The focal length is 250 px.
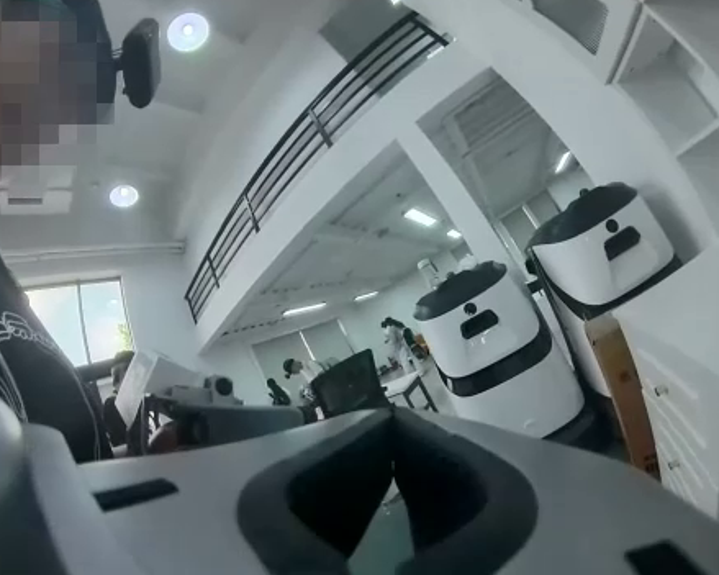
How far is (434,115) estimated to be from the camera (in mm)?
1758

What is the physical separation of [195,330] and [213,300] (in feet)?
4.071

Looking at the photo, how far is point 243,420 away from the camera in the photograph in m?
0.144

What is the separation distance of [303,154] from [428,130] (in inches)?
58.23

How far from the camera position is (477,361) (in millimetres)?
943

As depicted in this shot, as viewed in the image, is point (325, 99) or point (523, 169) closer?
point (325, 99)

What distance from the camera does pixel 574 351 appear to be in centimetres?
93.4

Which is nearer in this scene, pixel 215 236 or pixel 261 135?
pixel 261 135

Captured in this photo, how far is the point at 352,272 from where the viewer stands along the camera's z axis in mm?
5131

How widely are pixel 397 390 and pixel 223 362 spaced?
4.196 meters

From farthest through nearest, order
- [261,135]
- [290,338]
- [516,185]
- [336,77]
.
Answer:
[290,338] → [516,185] → [261,135] → [336,77]

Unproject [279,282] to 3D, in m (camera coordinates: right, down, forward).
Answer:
(-1.334, -0.082, 4.085)

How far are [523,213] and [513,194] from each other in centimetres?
52.8

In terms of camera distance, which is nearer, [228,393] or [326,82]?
[228,393]

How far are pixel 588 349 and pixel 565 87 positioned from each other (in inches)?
51.15

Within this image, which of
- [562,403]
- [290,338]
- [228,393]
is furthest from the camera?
[290,338]

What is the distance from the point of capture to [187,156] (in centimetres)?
407.6

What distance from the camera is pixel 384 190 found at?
2986mm

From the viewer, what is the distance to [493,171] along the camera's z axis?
356.7 cm

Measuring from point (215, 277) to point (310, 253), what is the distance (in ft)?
6.171

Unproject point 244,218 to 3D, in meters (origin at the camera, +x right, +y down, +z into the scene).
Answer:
(-1.677, -0.988, 3.447)

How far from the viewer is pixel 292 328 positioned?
6.594 m

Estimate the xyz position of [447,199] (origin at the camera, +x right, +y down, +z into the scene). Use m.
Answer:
(0.640, -0.659, 1.691)
